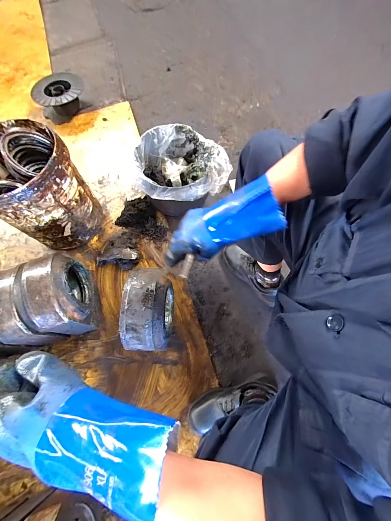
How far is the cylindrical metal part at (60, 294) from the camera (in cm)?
68.8
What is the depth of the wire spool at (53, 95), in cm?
114.2
